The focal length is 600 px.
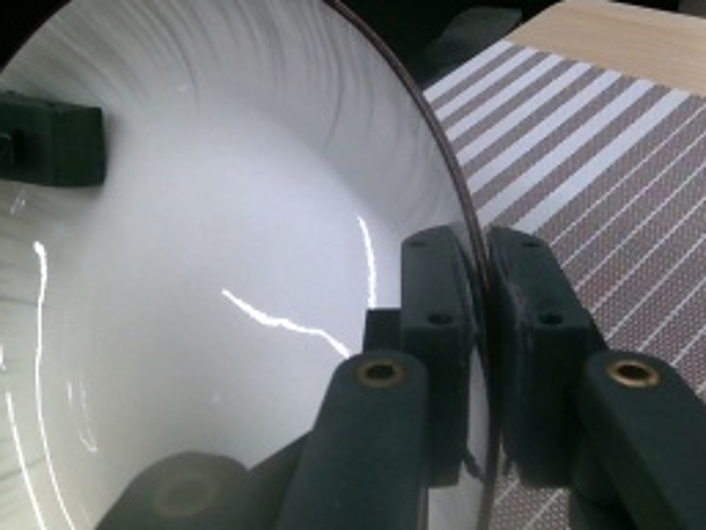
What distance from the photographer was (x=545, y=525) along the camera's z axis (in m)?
0.19

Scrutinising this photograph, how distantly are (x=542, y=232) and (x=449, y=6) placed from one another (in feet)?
4.55

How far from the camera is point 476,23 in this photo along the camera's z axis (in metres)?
1.55

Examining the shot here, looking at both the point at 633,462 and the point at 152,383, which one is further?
the point at 152,383

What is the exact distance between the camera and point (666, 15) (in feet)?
1.23

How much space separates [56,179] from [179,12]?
0.06 metres

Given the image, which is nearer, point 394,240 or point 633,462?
point 633,462

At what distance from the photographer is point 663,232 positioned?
255 millimetres

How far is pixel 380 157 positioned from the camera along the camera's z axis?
13.4 centimetres

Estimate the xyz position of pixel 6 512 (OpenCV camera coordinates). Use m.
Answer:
(-0.098, 0.070, 0.184)

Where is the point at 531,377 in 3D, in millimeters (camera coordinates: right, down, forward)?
(23, 14, 74)

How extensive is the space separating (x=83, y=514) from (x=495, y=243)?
152mm

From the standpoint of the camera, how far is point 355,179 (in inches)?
5.66

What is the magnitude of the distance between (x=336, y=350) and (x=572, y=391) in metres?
0.09

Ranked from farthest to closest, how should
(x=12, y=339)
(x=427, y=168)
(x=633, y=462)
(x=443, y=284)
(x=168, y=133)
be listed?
1. (x=12, y=339)
2. (x=168, y=133)
3. (x=427, y=168)
4. (x=443, y=284)
5. (x=633, y=462)

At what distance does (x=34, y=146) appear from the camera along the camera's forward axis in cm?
16.9

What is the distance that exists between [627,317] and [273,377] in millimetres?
148

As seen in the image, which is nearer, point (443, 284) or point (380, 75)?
point (443, 284)

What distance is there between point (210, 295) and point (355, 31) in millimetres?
90

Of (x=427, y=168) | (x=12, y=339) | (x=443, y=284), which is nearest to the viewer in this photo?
(x=443, y=284)

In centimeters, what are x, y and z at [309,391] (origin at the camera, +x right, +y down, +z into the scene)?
(-1.1, 3.2, 15.6)

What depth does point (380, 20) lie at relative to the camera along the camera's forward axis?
1.40m

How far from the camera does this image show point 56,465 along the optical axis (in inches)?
7.47
